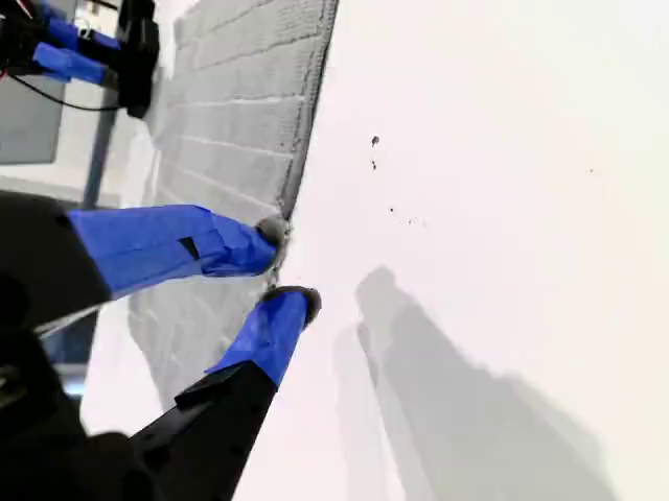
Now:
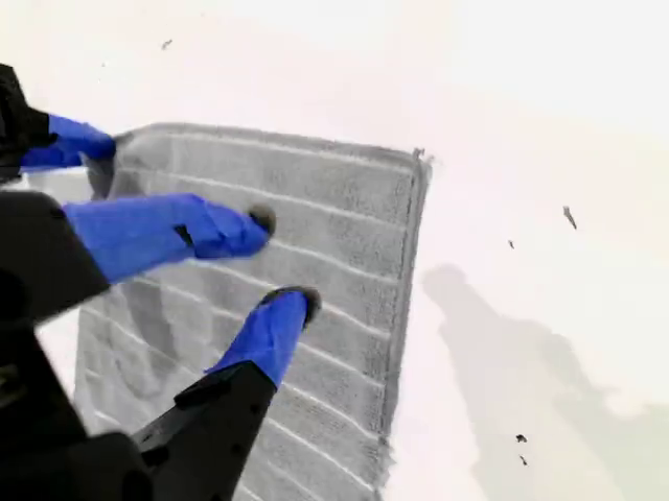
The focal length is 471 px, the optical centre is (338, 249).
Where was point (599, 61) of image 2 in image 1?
out of view
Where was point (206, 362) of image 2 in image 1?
[180, 187]
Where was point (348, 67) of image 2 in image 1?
out of view
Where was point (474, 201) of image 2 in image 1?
out of view
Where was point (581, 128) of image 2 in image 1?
out of view
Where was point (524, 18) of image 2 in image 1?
out of view
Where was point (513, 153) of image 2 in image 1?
out of view
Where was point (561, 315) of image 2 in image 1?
out of view
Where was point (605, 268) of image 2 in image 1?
out of view
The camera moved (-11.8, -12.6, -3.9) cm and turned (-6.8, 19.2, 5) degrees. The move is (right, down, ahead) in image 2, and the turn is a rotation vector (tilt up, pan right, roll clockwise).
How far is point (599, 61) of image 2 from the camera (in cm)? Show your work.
In image 1: out of view, so can't triangulate
Estimated depth ~ 15.5 cm
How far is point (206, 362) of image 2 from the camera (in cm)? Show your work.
In image 1: (180, 187)
Lens distortion: small
Without the rotation = (180, 187) rotated by (6.8, -19.2, -5) degrees = (-43, 135)
Disparity in x = -43 - 206 = -249 px
Pixels from centre = -43 - 338 = -381 px
Depth = (focal length * move right - pixels from centre * move ahead) / disparity = (471 * (-11.8) - (-381) * (-3.9)) / (-249) = (-5557.8 - 1485.9) / (-249) = -7043.7 / (-249) = 28.3 cm
